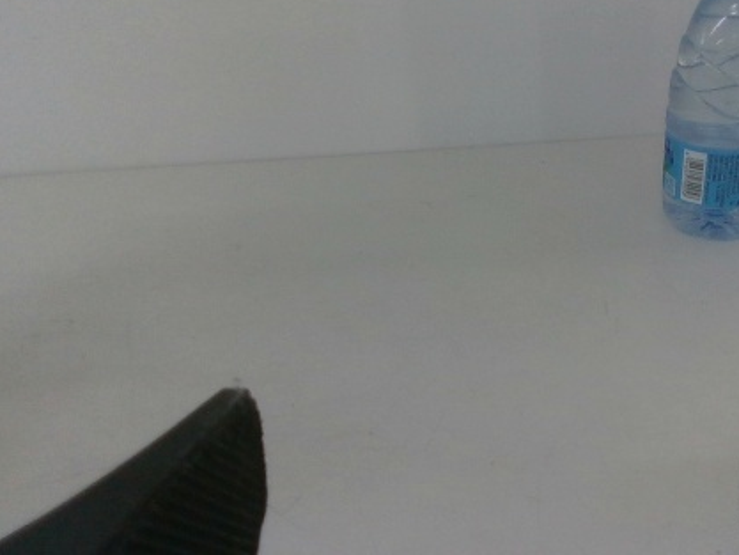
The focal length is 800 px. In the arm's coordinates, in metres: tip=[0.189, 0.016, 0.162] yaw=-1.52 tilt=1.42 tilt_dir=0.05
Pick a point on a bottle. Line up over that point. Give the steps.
Bottle: pixel (725, 85)
Going straight down, the gripper lands: below the image
Offset right in the image: about 0.132 m
Offset up in the image: about 0.333 m
Image right, in the arm's axes = (cos(yaw), sin(yaw)) = (cos(-1.52), sin(-1.52)) = (0.051, -0.999)
Image up, in the arm's axes = (-sin(yaw), cos(yaw)) = (0.999, 0.051)
Move = offset right * image right + offset up * image up = 0.132 * (0.051, -0.999) + 0.333 * (0.999, 0.051) = (0.339, -0.115) m
Goal = tip + move = (0.189, 0.016) + (0.339, -0.115) = (0.528, -0.099) m
Distance to move = sqrt(0.339^2 + (-0.115)^2) = 0.358 m
Lined up to begin with (within 0.02 m)? 0.358 >= 0.02, so no
